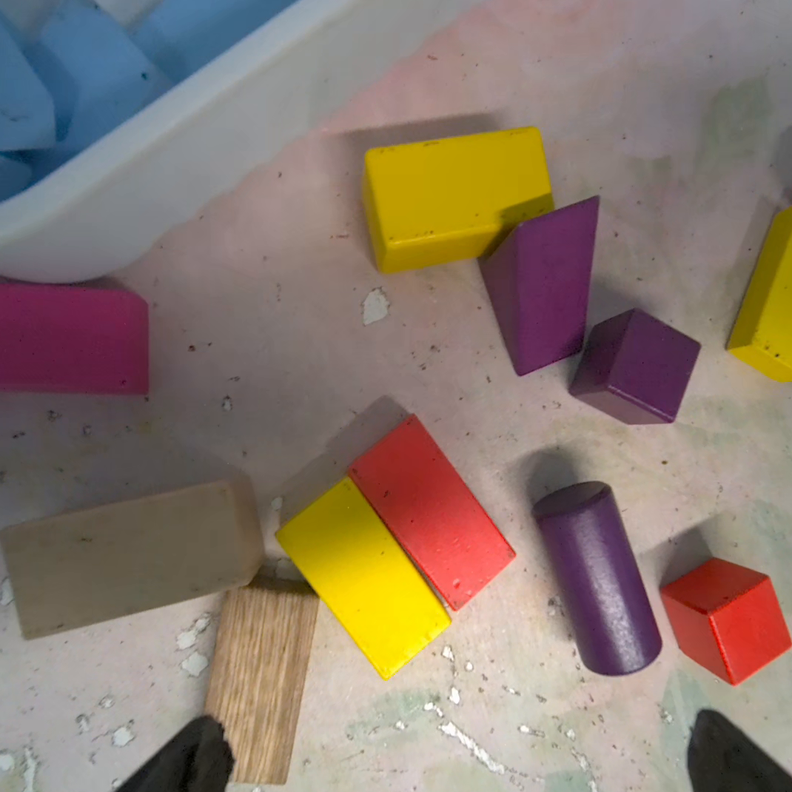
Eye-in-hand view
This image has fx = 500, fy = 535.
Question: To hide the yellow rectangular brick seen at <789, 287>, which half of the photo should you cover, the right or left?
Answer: right

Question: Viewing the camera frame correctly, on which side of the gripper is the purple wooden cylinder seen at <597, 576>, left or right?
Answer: right

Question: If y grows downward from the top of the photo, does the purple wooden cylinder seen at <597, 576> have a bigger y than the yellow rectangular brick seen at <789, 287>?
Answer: yes

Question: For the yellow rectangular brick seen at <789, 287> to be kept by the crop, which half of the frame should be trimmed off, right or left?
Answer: left

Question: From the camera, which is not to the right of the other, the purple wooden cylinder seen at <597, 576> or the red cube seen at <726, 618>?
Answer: the purple wooden cylinder

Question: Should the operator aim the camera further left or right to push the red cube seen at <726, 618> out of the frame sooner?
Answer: left

